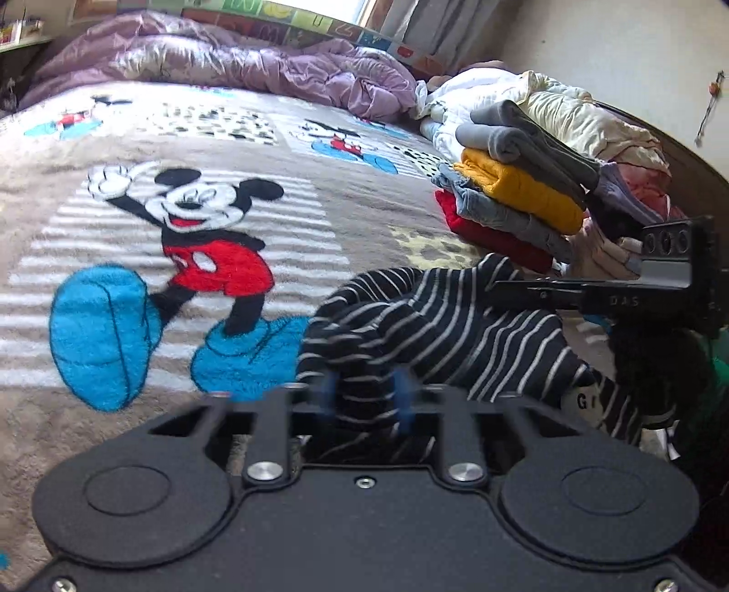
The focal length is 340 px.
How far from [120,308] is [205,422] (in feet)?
0.540

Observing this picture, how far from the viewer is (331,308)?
0.205 meters

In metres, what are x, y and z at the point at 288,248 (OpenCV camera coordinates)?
(-0.073, -0.042, 0.310)

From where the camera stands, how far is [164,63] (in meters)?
0.841

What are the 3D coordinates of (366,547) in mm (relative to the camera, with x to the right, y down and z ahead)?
(0, 41, 44)

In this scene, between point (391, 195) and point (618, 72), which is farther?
point (618, 72)

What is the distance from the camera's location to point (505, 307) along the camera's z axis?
0.221 m

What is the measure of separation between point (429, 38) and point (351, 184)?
1.576 m

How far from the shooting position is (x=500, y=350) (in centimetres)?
20.0

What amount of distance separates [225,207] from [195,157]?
0.557 ft

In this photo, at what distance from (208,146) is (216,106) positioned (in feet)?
1.223

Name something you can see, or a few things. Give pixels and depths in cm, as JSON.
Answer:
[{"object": "bed", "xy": [137, 137], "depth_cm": 42.5}]

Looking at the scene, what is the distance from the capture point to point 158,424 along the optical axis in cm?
7.4

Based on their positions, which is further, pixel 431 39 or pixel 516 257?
pixel 431 39

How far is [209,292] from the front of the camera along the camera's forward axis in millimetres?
228

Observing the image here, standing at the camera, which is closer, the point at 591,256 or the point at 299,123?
the point at 591,256

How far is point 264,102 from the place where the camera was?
3.003 ft

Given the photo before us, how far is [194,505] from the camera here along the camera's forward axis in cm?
4.7
